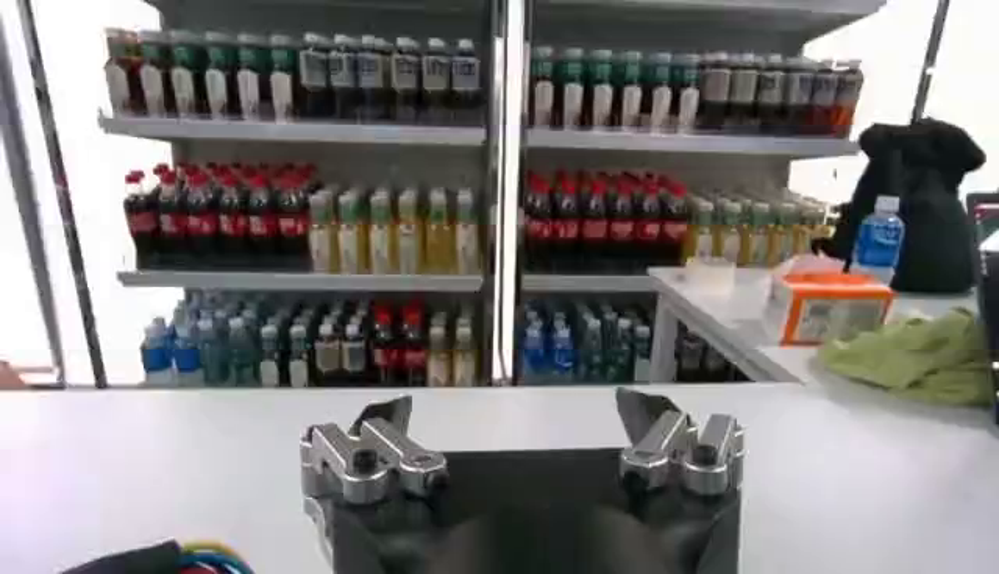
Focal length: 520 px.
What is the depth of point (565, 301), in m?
1.553
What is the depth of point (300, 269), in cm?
128.7
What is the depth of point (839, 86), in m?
1.299
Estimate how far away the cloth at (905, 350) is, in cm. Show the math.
Physical size ≈ 9.4 cm
Edge pixels: (905, 320), (905, 395)
Size in pixels = 395 - 320 = 75 px
Depth = focal length * physical size / size in pixels = 520 * 9.4 / 75 = 65.2 cm
